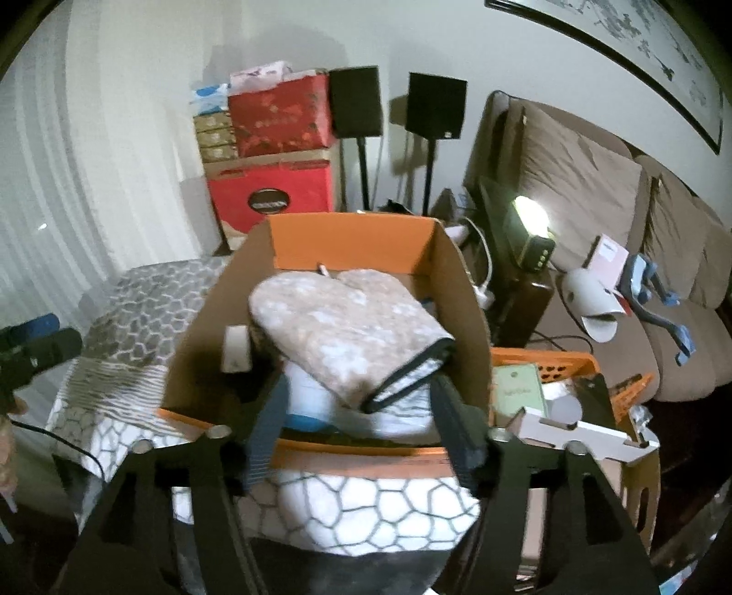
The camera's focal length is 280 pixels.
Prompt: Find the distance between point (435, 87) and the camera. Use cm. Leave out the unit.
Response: 66.1

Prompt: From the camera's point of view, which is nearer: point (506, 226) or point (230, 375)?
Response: point (230, 375)

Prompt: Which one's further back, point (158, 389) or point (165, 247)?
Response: point (165, 247)

